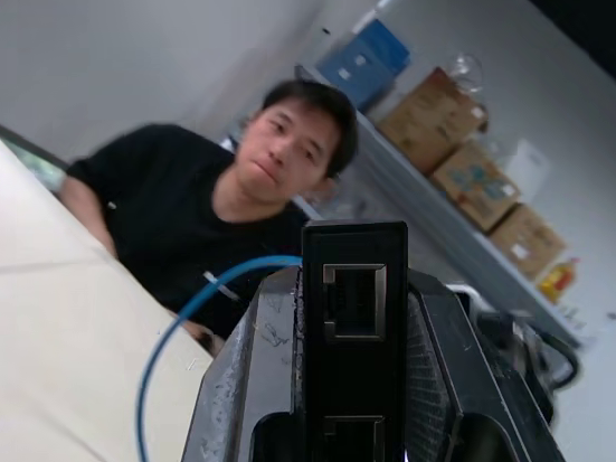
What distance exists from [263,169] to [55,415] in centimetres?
56.4

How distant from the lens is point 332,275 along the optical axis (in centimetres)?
7.9

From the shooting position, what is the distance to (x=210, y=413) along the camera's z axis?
60 millimetres

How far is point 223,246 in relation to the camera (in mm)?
884

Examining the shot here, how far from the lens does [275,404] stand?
2.32 inches

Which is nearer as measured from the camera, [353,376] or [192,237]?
[353,376]

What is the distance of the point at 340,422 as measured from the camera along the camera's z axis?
79mm

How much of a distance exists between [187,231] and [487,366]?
0.843m

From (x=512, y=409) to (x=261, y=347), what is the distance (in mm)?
37

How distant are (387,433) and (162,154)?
0.891m

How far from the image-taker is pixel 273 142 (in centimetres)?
79.5

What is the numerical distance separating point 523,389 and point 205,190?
0.863 metres

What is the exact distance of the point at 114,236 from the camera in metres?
0.872

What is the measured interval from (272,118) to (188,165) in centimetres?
21.0

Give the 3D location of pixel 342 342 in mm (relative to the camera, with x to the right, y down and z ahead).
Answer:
(6, 20, 79)

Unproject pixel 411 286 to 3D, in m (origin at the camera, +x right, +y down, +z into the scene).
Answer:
(0.019, 0.010, 0.081)

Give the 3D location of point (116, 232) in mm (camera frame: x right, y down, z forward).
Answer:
(-381, 2, 873)

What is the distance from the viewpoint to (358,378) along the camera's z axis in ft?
0.258

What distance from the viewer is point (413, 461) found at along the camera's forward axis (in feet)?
0.237

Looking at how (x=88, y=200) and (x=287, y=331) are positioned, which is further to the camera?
(x=88, y=200)
